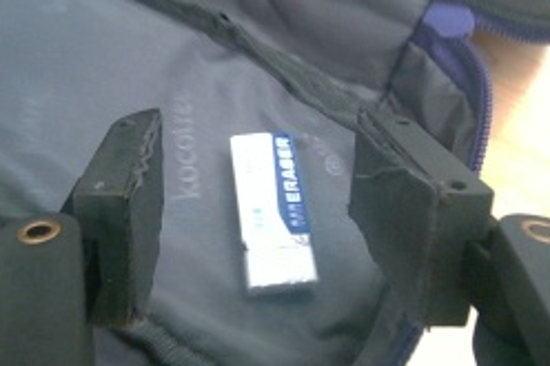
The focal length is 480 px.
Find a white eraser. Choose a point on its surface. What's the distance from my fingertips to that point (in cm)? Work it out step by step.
Where the fingertips would meet: pixel (256, 147), depth ~ 11.2 cm
White eraser: pixel (276, 211), depth ~ 12.8 cm
Ahead = object depth - fingertip depth = 12.8 - 11.2 = 1.6 cm
Right of the fingertips ~ 0.6 cm
Down from the fingertips ~ 1.8 cm
Distance = sqrt(ahead**2 + right**2 + down**2) = sqrt(1.6**2 + 0.6**2 + 1.8**2) = 2.5 cm
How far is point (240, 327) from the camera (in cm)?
11.9
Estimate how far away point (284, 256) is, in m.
0.122
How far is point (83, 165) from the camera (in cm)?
14.5
